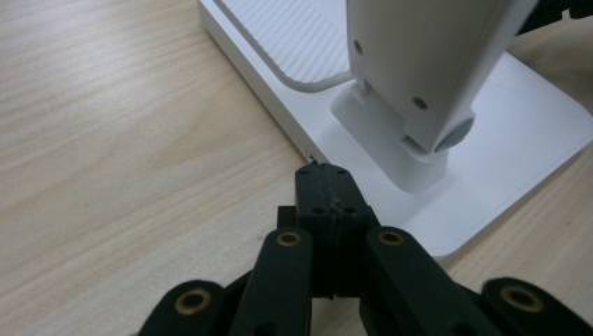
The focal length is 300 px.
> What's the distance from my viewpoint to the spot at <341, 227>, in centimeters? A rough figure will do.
Approximately 7 cm.
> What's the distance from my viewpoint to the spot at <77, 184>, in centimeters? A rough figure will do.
Approximately 11 cm.
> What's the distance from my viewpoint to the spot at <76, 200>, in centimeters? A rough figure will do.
Approximately 11 cm.
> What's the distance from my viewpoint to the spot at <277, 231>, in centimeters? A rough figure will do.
Approximately 7 cm.
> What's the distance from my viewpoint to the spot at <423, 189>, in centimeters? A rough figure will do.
Approximately 10 cm.
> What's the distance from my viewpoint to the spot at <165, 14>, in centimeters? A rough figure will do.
Approximately 17 cm.
